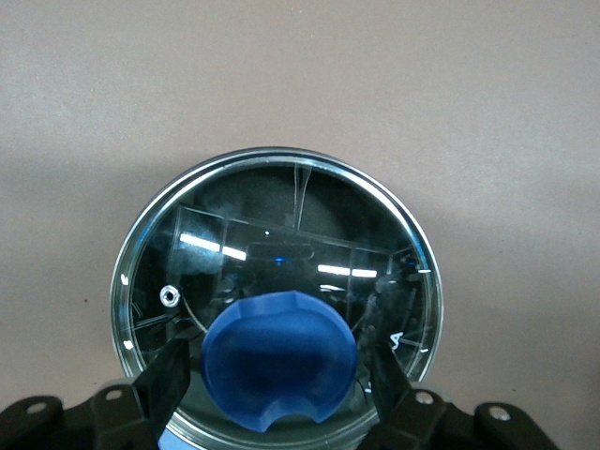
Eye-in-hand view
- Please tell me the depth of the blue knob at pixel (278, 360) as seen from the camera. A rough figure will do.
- Approximately 0.14 metres.
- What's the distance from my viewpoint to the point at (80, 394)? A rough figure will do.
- The point at (80, 394) sits about 0.28 metres away.
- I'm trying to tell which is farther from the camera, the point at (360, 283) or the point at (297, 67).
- The point at (297, 67) is further.
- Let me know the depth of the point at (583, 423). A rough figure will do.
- About 0.30 metres from the camera.
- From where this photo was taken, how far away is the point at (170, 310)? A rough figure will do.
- Around 0.20 metres.
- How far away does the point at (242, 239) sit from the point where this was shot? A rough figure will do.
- 0.20 metres.
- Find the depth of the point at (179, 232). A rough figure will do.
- That's 0.19 metres.
